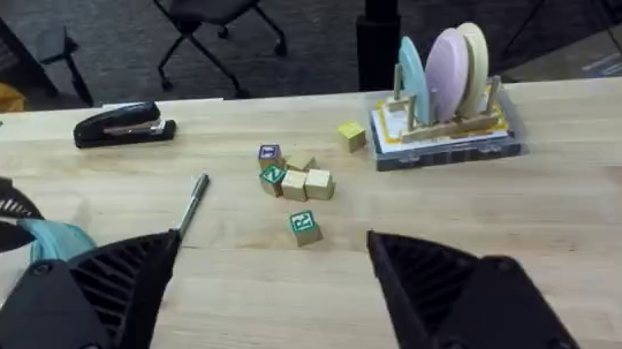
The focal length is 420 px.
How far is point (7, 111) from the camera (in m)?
1.378
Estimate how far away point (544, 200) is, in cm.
51.4
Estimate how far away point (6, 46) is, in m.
1.544
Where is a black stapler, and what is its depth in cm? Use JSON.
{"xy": [128, 126], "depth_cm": 72.1}
